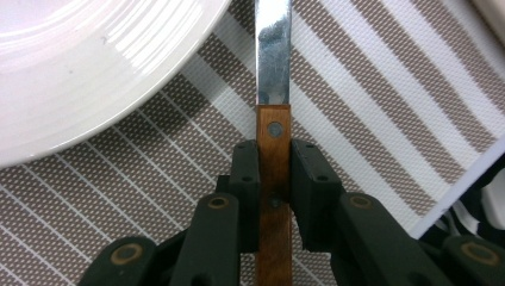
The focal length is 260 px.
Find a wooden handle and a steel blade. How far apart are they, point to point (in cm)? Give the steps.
Wooden handle: pixel (274, 128), depth ≈ 9.3 cm
Steel blade: pixel (273, 53), depth ≈ 9.1 cm
Gap across the image ≈ 2.6 cm
Depth gap = 9.3 - 9.1 = 0.2 cm
Straight-line distance = √(gap across the image² + depth gap²) = √(2.6² + 0.2²) = 2.6 cm
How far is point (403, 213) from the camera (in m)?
0.135
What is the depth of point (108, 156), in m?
0.116
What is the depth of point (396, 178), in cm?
13.2
